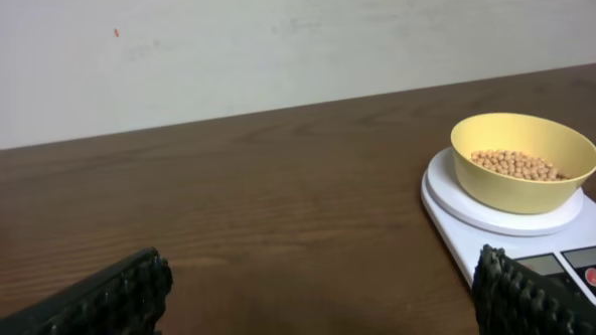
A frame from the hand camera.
Input: How far off is the scale near <571, 242> from the hand's fingertips in cm?
Output: Approximately 27.4 centimetres
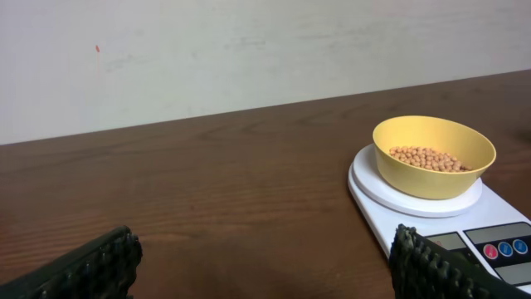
Input: How far off is the scale near <470, 223> from the hand's fingertips in cm?
Output: Approximately 27.3 centimetres
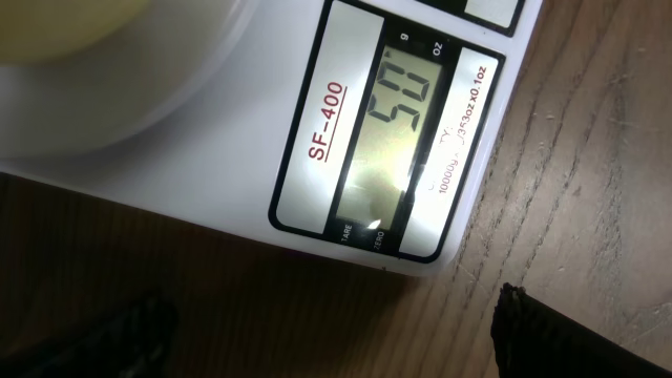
Input: How far off is the white scale near <318, 158> from the hand's fingertips in cm?
Output: Approximately 4.3 centimetres
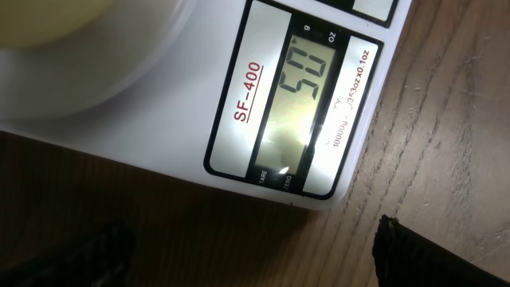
Input: How far off is the pale-yellow bowl near <37, 21> from the hand's fingertips in cm?
Output: Approximately 9.5 centimetres
